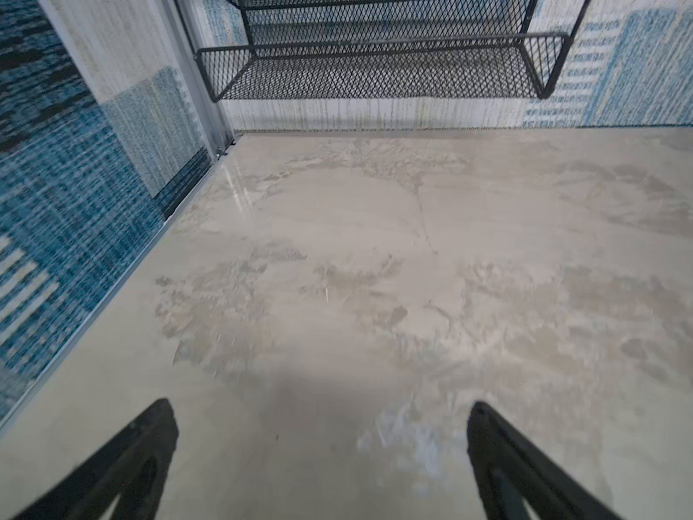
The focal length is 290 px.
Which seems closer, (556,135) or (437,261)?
(437,261)

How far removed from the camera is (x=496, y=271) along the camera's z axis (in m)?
0.238

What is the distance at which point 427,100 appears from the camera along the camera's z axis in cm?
42.9

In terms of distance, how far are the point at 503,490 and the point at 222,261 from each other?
0.252 metres

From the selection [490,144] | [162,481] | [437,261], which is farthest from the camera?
[490,144]

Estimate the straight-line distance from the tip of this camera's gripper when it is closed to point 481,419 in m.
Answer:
0.047

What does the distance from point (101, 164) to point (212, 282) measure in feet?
0.539

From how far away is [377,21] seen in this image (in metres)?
0.370

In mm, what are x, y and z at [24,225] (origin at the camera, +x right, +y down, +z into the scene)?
(-261, -26, 219)

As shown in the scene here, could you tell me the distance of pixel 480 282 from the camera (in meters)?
0.233

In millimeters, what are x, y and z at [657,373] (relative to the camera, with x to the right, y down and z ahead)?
(179, 61, 182)

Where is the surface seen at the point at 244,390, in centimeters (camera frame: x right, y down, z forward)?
(-6.8, 8.0, 18.9)

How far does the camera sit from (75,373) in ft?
0.674

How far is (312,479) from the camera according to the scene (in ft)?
0.513

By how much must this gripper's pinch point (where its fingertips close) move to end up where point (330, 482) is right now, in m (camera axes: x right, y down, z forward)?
(-0.003, 0.060, 0.060)

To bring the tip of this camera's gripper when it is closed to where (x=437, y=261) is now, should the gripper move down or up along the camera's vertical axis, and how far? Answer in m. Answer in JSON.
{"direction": "up", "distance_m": 0.048}

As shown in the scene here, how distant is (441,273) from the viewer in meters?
0.240

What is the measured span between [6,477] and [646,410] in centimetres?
36.6

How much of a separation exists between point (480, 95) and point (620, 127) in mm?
202

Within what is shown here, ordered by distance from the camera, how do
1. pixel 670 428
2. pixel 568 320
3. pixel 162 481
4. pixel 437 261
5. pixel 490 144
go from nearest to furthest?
pixel 162 481 < pixel 670 428 < pixel 568 320 < pixel 437 261 < pixel 490 144

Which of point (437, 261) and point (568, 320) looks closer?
point (568, 320)

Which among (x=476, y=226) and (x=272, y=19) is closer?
(x=476, y=226)

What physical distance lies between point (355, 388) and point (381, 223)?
0.495 feet

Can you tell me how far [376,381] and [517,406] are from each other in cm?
8.0

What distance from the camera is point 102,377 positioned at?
0.662ft

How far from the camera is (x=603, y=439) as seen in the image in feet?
0.529

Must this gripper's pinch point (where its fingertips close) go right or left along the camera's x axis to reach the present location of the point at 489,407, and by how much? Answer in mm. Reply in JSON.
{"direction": "right", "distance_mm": 49}
